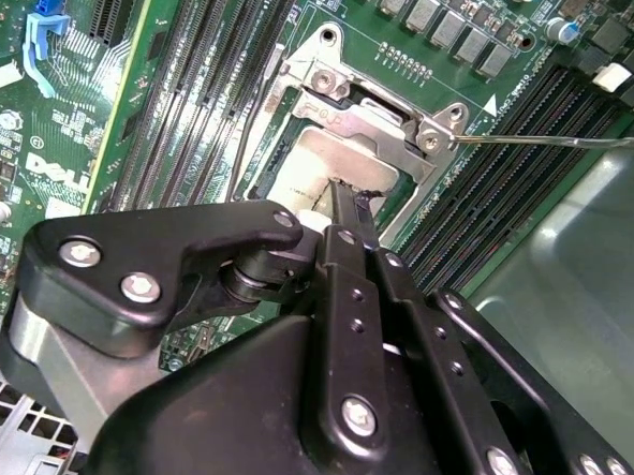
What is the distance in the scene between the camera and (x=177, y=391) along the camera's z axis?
6.0 cm

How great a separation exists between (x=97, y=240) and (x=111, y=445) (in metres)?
0.036

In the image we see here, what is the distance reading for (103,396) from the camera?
63 millimetres

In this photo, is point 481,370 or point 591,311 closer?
point 481,370

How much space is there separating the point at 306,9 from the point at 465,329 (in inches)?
4.45

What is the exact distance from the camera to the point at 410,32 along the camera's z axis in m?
0.146

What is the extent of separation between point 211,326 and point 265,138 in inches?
4.12

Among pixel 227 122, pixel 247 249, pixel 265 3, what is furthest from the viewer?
pixel 227 122

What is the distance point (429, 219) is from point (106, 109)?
0.449 feet

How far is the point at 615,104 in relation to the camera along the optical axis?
0.155 meters

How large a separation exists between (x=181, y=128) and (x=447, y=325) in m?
0.119

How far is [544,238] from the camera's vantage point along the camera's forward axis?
187 millimetres

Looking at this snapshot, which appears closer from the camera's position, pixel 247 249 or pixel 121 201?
pixel 247 249

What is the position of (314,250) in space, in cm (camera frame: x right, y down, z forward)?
(-0.1, 0.4, 11.9)

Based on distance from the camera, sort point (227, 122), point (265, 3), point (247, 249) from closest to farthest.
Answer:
point (247, 249) → point (265, 3) → point (227, 122)

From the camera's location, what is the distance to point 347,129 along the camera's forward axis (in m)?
0.155

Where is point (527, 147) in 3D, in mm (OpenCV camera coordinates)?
(82, -35, 166)

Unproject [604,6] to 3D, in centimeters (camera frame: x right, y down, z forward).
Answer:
(9.7, -7.8, 14.4)

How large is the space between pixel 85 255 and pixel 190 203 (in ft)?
0.358

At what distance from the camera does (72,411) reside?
66 mm

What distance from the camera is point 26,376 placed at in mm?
76

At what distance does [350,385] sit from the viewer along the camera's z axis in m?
0.068
